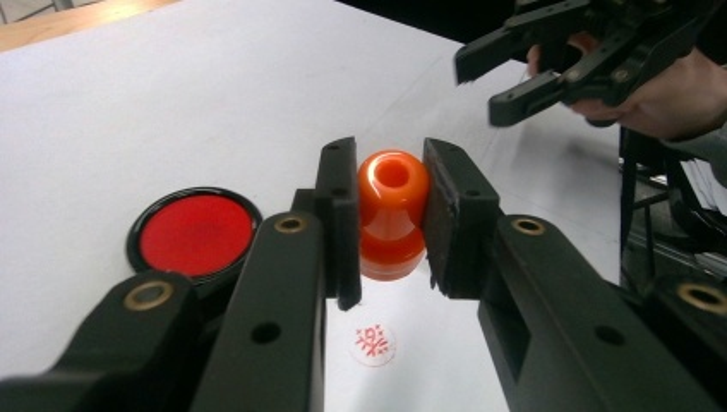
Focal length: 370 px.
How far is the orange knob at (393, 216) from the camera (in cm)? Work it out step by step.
Physical size ≈ 3.7 cm
Endpoints: (393, 151), (393, 278)
Size in pixels = 278 - 151 = 127 px
Distance = focal length × physical size / size in pixels = 370 × 3.7 / 127 = 10.8 cm
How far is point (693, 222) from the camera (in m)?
0.692
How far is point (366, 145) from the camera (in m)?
0.290
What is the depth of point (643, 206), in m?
1.115
